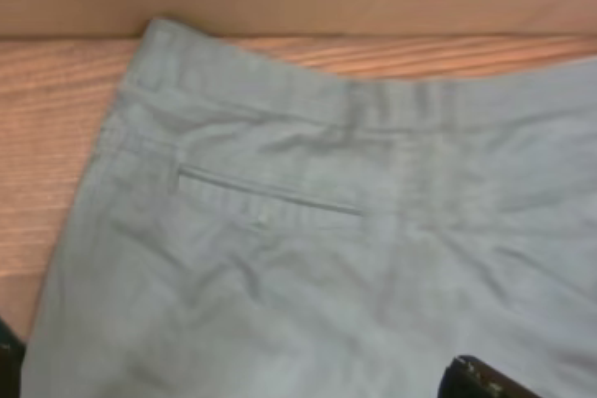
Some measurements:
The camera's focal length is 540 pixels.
The side offset from the fingertips to the welt pocket at (267, 206) works out to 2.4 cm to the right.
To bring the tool in line with the cloth at (336, 231), nudge it right.
Along where the gripper points, the separation between its tips and the welt pocket at (267, 206) is 26.3 cm.
The Euclidean distance from the gripper fingertips to the waistband at (189, 63) is 32.6 cm.
Moving straight along its axis, the tool tip reaches the level of the cloth at (336, 231) after 25.7 cm.
